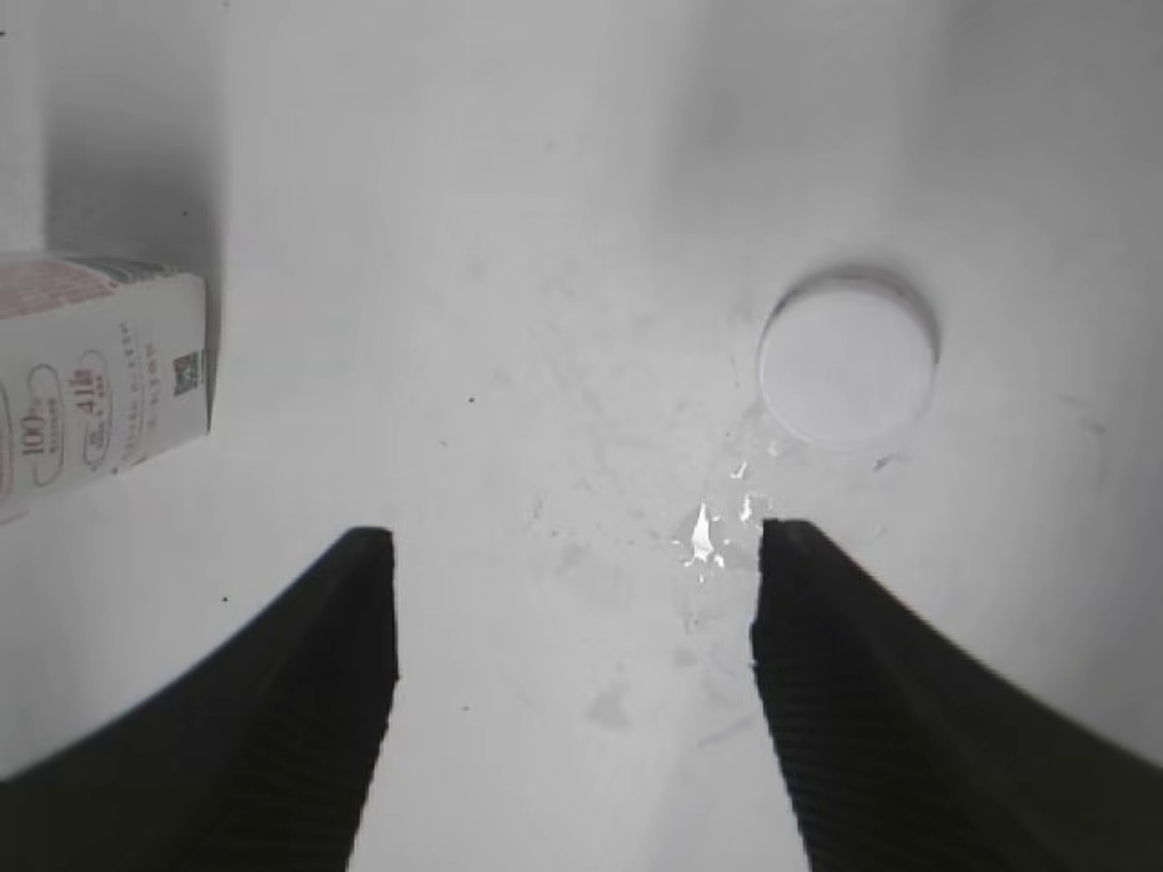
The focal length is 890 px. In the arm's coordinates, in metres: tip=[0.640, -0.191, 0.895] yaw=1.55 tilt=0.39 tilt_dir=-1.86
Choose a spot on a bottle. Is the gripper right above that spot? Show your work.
Bottle: pixel (91, 375)
Going straight down, the gripper lands at: (734, 368)
Offset right in the image ~ -0.148 m
Offset up in the image ~ -0.002 m
Image right, in the arm's axes = (cos(yaw), sin(yaw)) = (cos(1.55), sin(1.55)) = (0.021, 1.000)
Image up, in the arm's axes = (-sin(yaw), cos(yaw)) = (-1.000, 0.021)
Move = offset right * image right + offset up * image up = -0.148 * (0.021, 1.000) + (-0.002) * (-1.000, 0.021) = (-0.001, -0.148) m
Target = tip + move = (0.640, -0.191) + (-0.001, -0.148) = (0.639, -0.339) m
Length of the move = sqrt((-0.001)**2 + (-0.148)**2) = 0.148 m
Lined up (within 0.02 m)? 0.148 >= 0.02, so no
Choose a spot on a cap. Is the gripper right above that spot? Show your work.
Cap: pixel (845, 360)
Going straight down, the gripper lands at: (734, 368)
Offset right in the image ~ 0.026 m
Offset up in the image ~ 0.006 m
Image right, in the arm's axes = (cos(yaw), sin(yaw)) = (cos(1.55), sin(1.55)) = (0.021, 1.000)
Image up, in the arm's axes = (-sin(yaw), cos(yaw)) = (-1.000, 0.021)
Move = offset right * image right + offset up * image up = 0.026 * (0.021, 1.000) + 0.006 * (-1.000, 0.021) = (-0.005, 0.026) m
Target = tip + move = (0.640, -0.191) + (-0.005, 0.026) = (0.635, -0.165) m
Length of the move = sqrt((-0.005)**2 + 0.026**2) = 0.026 m
Lined up (within 0.02 m)? 0.026 >= 0.02, so no
